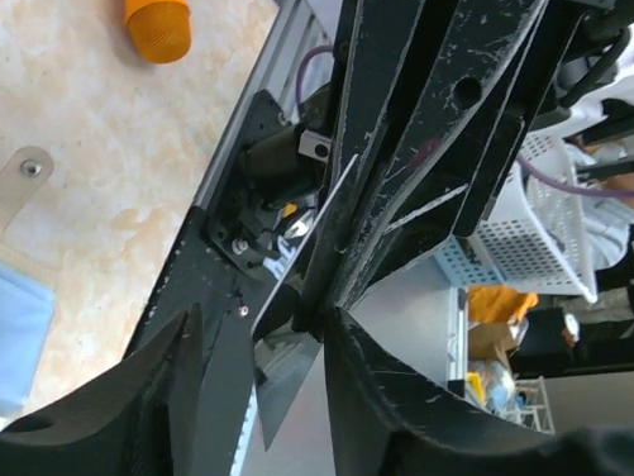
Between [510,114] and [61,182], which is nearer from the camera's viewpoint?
[510,114]

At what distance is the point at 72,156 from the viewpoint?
33.8 cm

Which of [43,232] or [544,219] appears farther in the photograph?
[544,219]

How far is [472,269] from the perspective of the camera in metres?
0.872

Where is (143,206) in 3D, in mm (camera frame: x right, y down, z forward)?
(-125, -22, 382)

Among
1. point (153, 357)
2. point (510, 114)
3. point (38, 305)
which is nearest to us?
point (153, 357)

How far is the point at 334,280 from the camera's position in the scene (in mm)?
156

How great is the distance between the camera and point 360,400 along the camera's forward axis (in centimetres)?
9.1

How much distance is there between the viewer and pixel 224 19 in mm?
532

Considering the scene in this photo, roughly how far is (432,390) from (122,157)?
0.333 metres

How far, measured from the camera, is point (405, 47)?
160mm

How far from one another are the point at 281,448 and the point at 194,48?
0.353 meters

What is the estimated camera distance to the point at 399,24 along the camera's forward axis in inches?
6.27

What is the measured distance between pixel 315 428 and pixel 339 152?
392mm

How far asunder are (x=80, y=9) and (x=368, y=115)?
0.303m

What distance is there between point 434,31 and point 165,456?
138 millimetres

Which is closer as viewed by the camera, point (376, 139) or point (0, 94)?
point (376, 139)

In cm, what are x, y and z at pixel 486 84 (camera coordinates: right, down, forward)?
(4.7, -4.3, 15.8)

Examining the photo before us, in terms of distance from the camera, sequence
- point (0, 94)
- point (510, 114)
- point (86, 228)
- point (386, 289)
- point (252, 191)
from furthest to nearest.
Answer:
1. point (386, 289)
2. point (252, 191)
3. point (86, 228)
4. point (0, 94)
5. point (510, 114)

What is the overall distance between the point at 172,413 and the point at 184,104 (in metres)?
0.393

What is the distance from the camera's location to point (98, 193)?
34.9 cm

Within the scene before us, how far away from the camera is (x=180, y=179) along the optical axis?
1.390ft

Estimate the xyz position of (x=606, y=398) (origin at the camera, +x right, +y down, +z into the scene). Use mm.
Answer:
(1833, 1021, 3633)
